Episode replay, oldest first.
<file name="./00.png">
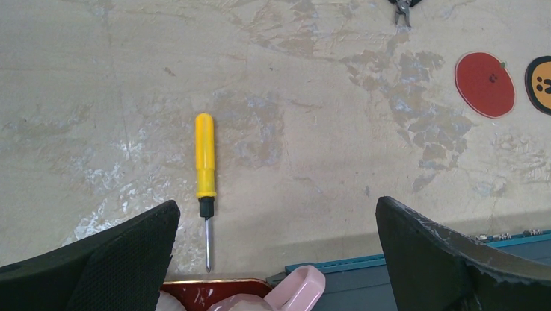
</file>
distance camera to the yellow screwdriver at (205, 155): 12.1 inches
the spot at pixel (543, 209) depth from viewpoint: 13.9 inches
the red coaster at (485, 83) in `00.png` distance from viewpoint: 14.8 inches
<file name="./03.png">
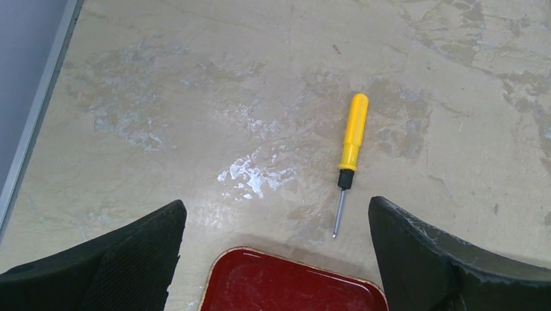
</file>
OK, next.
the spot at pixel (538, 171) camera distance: 12.7 inches
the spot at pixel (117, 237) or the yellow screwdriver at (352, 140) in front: The spot at pixel (117, 237)
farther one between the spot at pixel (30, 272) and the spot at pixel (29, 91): The spot at pixel (29, 91)
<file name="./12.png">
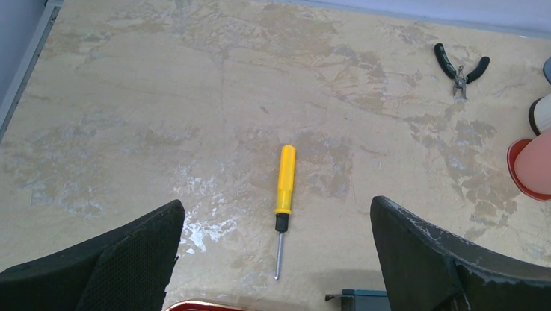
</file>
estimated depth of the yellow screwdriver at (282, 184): 14.0 inches
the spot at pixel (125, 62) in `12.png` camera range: 16.4 inches
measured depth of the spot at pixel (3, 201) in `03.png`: 13.1 inches
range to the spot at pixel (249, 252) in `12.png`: 13.4 inches
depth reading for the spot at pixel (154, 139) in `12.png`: 15.0 inches
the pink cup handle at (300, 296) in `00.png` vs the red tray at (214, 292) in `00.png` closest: The pink cup handle
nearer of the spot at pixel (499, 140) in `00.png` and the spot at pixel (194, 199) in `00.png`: The spot at pixel (194, 199) in `00.png`
